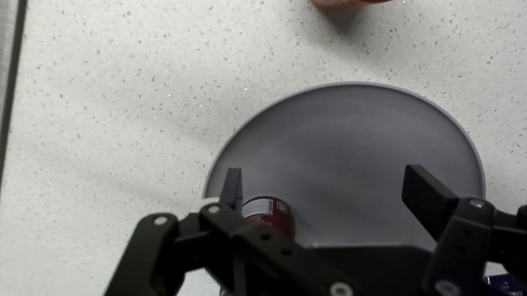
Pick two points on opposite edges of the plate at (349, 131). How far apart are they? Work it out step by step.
Physical size ≈ 23.7 cm
Opposite edges: (214, 161), (483, 169)
Size in pixels = √((483 − 214)² + (169 − 161)²) = 269 px
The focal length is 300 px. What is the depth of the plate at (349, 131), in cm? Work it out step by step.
Distance = focal length × physical size / size in pixels = 300 × 23.7 / 269 = 26.4 cm
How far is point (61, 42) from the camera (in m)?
0.244
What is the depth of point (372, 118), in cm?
26.2
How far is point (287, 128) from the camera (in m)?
0.267
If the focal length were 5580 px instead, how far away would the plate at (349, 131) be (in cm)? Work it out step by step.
Distance = focal length × physical size / size in pixels = 5580 × 23.7 / 269 = 491.6 cm
